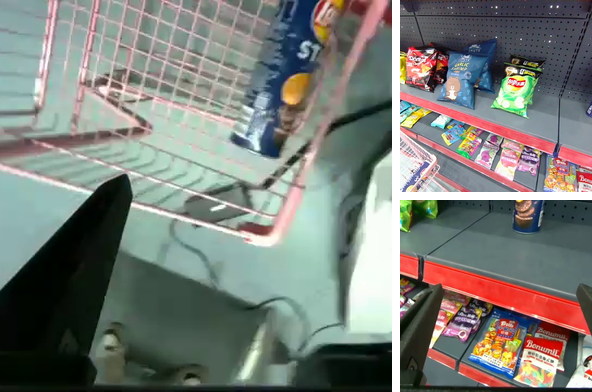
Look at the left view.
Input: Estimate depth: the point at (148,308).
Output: Approximately 143.5 centimetres.
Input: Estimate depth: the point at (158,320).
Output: Approximately 144.7 centimetres.
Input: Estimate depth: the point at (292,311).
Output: Approximately 126.6 centimetres.
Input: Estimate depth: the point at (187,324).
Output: Approximately 141.9 centimetres.
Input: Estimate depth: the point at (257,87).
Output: Approximately 39.5 centimetres.
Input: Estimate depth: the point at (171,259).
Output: Approximately 132.0 centimetres.
